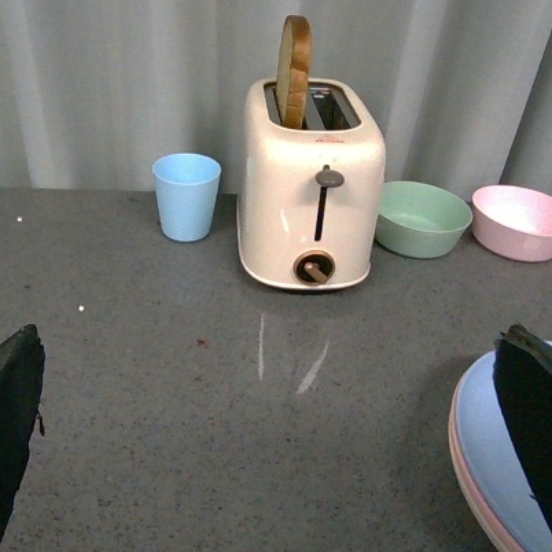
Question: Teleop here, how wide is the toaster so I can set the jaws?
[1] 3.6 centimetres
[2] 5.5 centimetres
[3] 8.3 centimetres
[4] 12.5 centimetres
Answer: 4

